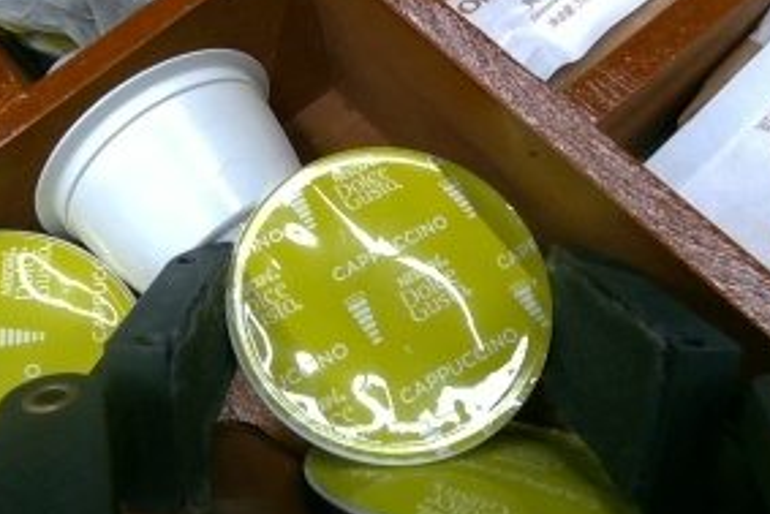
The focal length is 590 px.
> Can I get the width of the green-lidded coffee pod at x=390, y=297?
~0.046 m
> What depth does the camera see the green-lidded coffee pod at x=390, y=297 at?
~0.083 m
